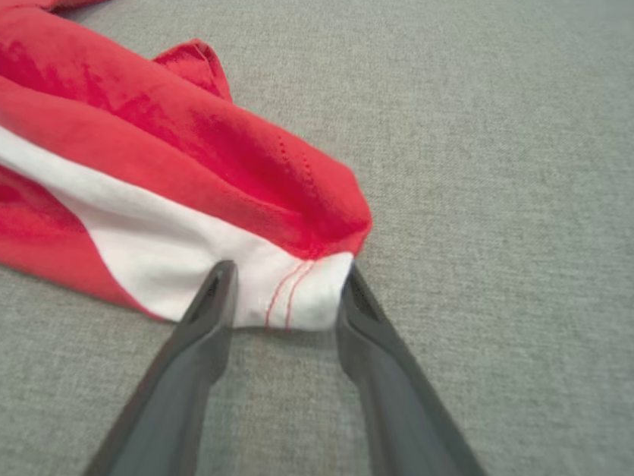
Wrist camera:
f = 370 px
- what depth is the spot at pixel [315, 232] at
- 11.7 centimeters
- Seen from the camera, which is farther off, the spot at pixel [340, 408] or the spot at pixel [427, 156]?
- The spot at pixel [427, 156]
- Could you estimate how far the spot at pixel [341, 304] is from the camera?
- 9.0 centimeters
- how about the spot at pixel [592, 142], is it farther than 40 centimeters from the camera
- No
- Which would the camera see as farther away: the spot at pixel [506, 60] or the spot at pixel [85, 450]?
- The spot at pixel [506, 60]
